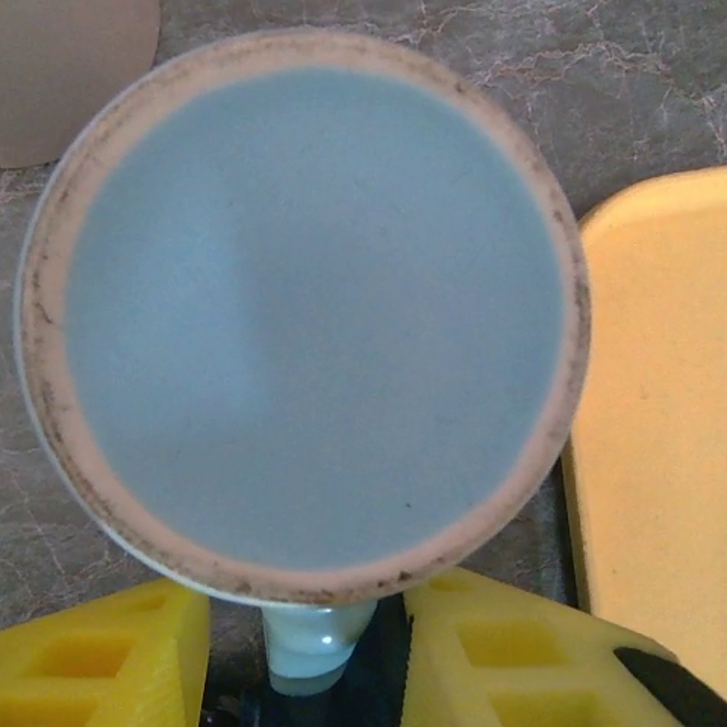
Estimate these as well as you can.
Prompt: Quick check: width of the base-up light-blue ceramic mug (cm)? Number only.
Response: 5.7

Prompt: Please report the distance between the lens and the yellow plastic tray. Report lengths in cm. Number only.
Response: 17.2

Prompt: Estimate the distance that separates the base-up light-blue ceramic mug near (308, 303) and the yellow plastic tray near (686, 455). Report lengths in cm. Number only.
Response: 16.3

